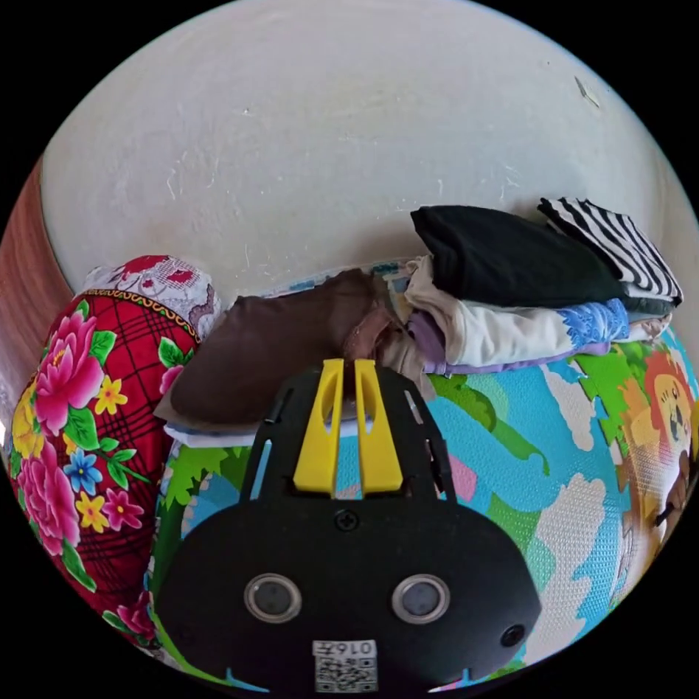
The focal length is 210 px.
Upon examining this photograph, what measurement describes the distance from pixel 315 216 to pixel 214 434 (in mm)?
560

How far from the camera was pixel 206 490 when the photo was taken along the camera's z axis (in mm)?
241

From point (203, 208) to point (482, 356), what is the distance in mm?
708

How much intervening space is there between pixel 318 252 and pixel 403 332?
0.384 m

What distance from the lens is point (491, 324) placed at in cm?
26.2

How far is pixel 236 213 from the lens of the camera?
434mm

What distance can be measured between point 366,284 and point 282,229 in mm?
308

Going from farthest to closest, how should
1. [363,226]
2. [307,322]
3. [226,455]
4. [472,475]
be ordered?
[363,226] → [307,322] → [226,455] → [472,475]

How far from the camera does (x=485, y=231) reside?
0.327 m

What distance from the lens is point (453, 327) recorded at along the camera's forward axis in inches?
11.18

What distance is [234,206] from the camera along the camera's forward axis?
41.7cm

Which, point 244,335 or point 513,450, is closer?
point 513,450

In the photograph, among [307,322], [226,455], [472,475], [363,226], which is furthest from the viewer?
[363,226]

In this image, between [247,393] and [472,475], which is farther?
[247,393]

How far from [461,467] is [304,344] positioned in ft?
0.980

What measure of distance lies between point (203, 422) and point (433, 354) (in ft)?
1.273

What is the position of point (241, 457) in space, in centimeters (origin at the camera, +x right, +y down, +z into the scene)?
(-17.5, 17.2, 28.0)

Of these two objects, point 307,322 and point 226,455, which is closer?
point 226,455

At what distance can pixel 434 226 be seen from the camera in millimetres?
359

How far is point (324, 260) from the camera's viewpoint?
1.891 feet

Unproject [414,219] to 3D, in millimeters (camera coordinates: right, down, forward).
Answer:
(160, -326, 449)

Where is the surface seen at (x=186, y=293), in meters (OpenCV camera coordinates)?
(-0.398, -0.139, 0.406)

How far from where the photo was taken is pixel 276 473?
0.199ft
